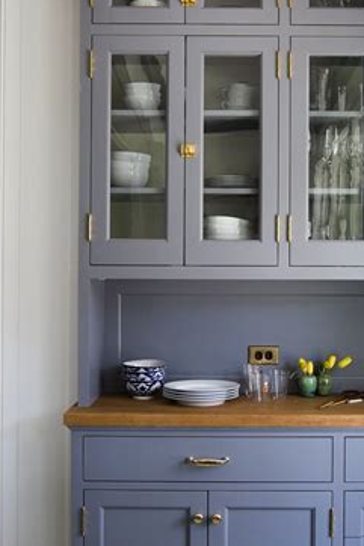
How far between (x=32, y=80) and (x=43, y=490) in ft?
5.01

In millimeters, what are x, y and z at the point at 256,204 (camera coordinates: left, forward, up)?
(-255, 2107, 235)

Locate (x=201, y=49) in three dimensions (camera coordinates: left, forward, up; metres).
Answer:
(-0.07, 2.10, 0.76)

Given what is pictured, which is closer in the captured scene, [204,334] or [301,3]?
[301,3]

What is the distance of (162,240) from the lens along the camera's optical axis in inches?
83.0

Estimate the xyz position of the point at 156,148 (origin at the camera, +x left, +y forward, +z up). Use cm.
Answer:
(9, 213, 43)

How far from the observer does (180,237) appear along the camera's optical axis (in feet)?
6.89

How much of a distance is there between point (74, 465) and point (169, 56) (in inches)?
55.1

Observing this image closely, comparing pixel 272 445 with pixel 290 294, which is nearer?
pixel 272 445

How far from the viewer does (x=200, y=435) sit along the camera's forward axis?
2.00 metres

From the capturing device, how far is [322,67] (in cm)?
210

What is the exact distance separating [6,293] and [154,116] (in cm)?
85

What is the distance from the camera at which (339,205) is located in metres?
2.10

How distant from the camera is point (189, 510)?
6.59ft

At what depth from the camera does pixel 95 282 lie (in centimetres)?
226

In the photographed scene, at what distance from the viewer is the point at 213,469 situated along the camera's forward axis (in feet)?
6.57

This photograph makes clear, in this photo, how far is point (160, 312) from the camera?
247cm

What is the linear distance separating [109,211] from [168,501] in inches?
38.6

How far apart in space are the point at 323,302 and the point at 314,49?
950mm

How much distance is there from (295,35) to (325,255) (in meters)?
0.75
